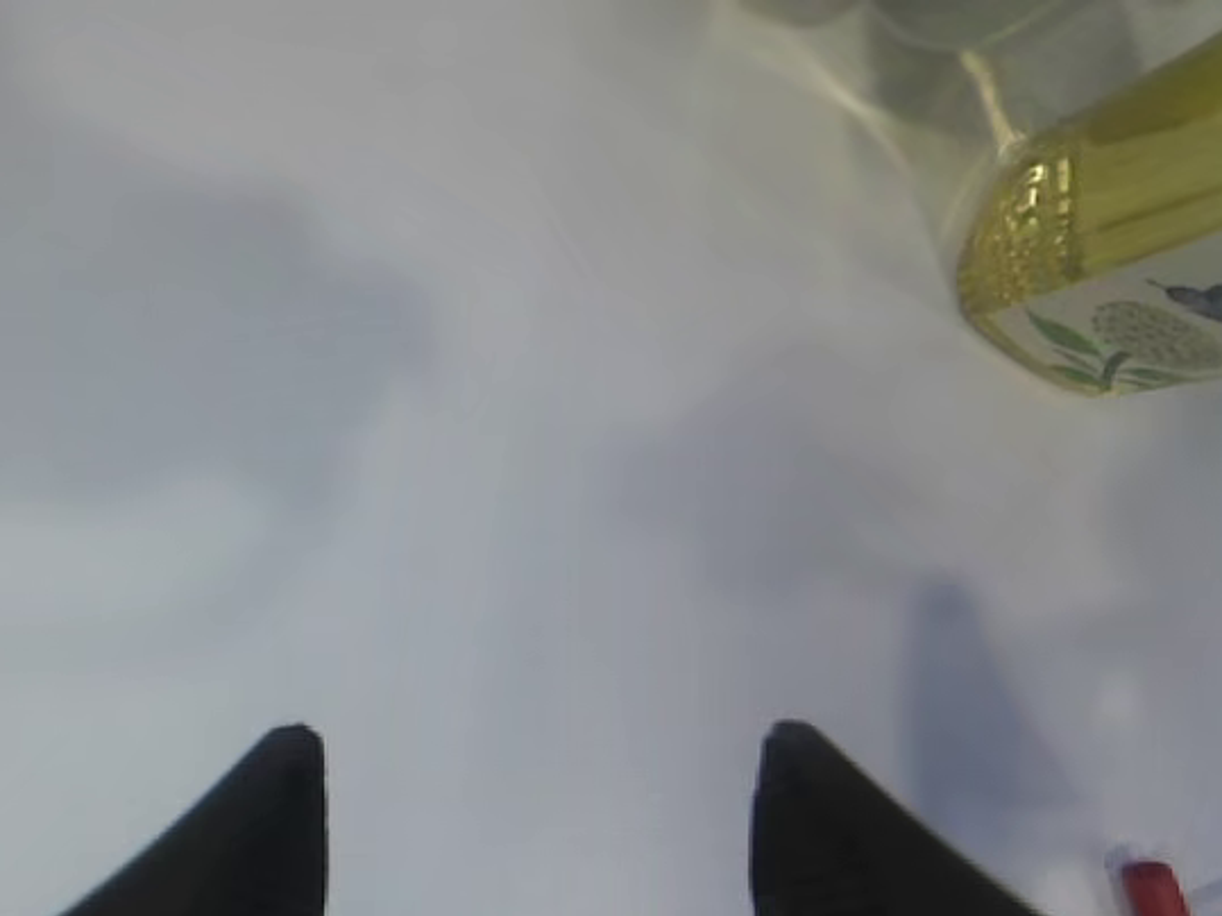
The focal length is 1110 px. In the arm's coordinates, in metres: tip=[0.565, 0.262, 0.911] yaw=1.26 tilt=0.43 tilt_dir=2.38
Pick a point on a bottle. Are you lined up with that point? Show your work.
Bottle: pixel (1068, 134)
Spot straight below the gripper: (418, 652)
Gap right in the picture ≈ 0.149 m
Gap up in the picture ≈ 0.121 m
Picture right, in the arm's axes = (cos(yaw), sin(yaw)) = (cos(1.26), sin(1.26)) = (0.306, 0.952)
Picture up, in the arm's axes = (-sin(yaw), cos(yaw)) = (-0.952, 0.306)
Move = gap right · picture right + gap up · picture up = 0.149 · (0.306, 0.952) + 0.121 · (-0.952, 0.306) = (-0.070, 0.179) m
Goal = tip + move = (0.565, 0.262) + (-0.070, 0.179) = (0.495, 0.441) m
Distance to move = √((-0.070)² + 0.179²) = 0.192 m
Lined up (within 0.02 m)? 0.192 ≥ 0.02, so no
